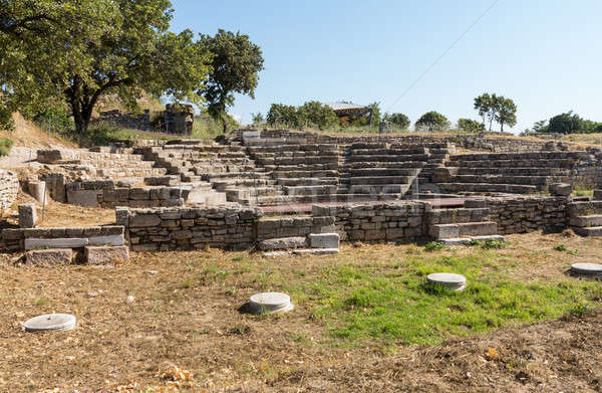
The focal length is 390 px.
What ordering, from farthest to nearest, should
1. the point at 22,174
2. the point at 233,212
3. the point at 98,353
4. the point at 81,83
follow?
the point at 81,83
the point at 22,174
the point at 233,212
the point at 98,353

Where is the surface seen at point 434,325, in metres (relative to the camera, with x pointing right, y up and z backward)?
(1.57, -1.51, -4.60)

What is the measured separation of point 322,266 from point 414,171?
28.2ft

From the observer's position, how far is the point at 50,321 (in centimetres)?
457

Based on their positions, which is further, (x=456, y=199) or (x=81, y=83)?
(x=81, y=83)

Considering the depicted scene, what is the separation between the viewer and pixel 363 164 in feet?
49.2

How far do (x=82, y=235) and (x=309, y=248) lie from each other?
4.21 m

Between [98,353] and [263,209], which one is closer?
[98,353]

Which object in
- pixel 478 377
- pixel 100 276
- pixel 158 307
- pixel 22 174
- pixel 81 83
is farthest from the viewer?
pixel 81 83

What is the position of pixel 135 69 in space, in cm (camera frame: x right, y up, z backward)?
(-704, 540, -1672)

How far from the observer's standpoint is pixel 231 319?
4953 millimetres

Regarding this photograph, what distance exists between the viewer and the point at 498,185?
13.2m

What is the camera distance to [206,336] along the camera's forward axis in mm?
4457

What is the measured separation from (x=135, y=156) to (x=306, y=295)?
10.6 m

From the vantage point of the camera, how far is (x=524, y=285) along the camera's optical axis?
5.95m

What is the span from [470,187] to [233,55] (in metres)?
19.3

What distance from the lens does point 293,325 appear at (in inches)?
187

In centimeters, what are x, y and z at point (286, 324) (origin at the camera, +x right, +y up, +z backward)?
(-18, -156, -479)

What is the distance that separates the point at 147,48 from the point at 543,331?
54.7 ft

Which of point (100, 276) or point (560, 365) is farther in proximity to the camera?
point (100, 276)

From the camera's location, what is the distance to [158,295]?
18.8 ft

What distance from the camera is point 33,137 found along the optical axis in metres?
14.1

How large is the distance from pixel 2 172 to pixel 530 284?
10.3 m
